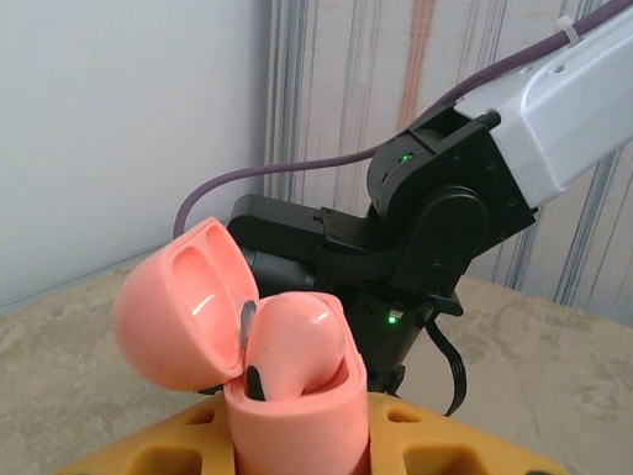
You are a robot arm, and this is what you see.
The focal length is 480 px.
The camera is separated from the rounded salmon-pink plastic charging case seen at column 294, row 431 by seven centimetres.
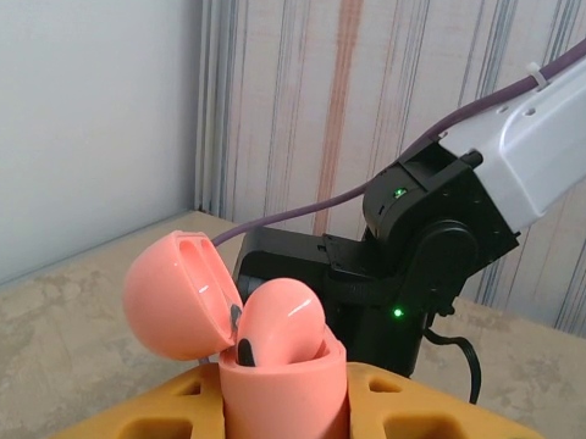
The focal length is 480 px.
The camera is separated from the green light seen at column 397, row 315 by twenty-eight centimetres.
